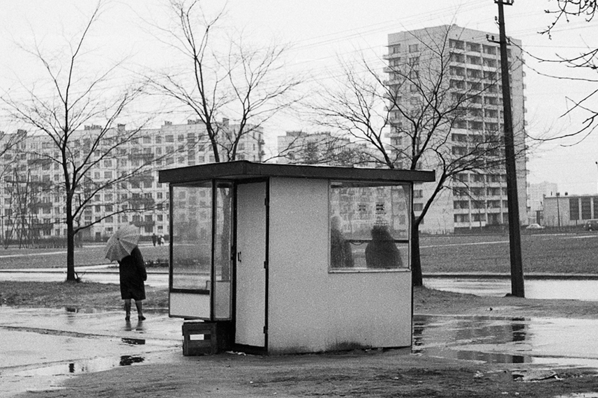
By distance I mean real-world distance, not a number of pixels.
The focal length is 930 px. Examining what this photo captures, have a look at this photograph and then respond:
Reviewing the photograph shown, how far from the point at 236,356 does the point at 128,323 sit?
507 cm

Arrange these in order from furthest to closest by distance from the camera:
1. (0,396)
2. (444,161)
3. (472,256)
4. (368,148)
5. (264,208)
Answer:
1. (472,256)
2. (368,148)
3. (444,161)
4. (264,208)
5. (0,396)

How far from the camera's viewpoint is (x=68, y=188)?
28.7 metres

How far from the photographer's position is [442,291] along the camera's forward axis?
2328cm

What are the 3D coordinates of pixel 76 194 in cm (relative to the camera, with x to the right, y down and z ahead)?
(-892, -17, 3724)

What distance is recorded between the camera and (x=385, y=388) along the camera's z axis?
29.9ft

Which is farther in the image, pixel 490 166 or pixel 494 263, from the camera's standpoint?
pixel 494 263

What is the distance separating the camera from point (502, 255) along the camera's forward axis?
50.3m

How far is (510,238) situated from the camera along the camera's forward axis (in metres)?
22.8

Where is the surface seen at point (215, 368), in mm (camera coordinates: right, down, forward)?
(-968, 1976, 10886)

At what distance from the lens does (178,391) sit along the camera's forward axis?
29.6ft

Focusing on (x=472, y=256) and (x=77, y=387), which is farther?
(x=472, y=256)

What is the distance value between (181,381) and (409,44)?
99.0ft

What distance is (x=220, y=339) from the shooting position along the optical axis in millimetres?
12751

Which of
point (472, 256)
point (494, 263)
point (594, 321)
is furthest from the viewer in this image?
point (472, 256)

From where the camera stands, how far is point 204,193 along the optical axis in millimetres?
13370

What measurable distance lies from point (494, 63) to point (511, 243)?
18.6m

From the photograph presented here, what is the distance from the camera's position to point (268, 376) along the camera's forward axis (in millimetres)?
10067

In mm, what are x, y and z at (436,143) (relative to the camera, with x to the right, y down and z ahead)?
(4257, -1708, 28787)

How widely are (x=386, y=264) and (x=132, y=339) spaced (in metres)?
4.12

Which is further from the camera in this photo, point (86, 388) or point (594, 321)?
point (594, 321)

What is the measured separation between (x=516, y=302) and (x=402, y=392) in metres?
12.2

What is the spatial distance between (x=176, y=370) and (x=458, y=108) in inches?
666
